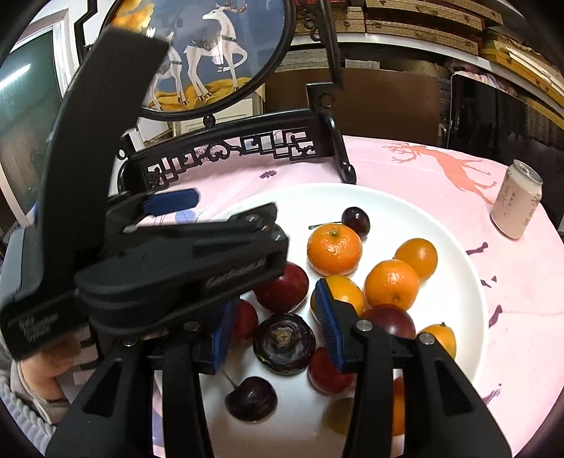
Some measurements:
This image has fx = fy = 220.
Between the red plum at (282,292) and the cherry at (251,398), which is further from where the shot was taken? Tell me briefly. The red plum.
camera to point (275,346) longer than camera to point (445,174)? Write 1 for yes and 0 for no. 0
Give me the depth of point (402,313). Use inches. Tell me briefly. Looks like 3.9 inches.
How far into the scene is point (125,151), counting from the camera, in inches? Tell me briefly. Point (125,151) sits about 11.5 inches away.
